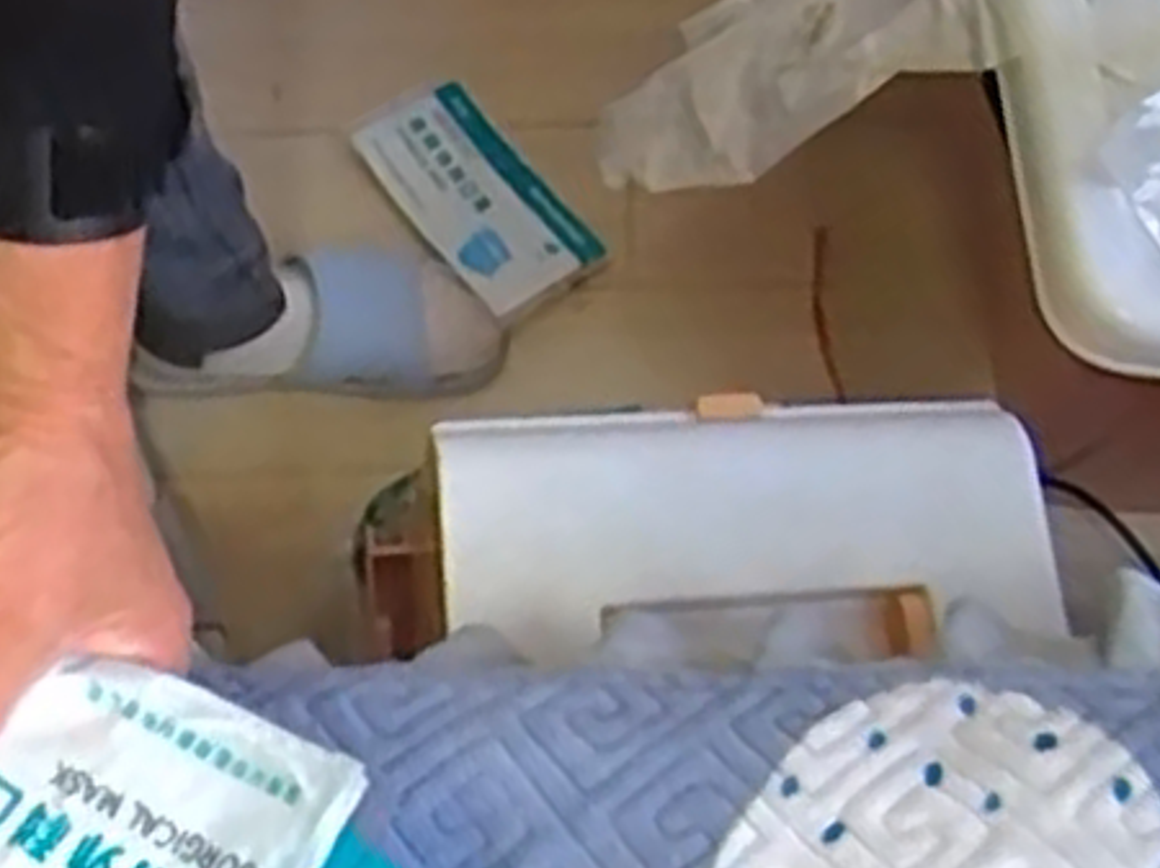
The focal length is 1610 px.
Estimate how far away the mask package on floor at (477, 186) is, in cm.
112.6
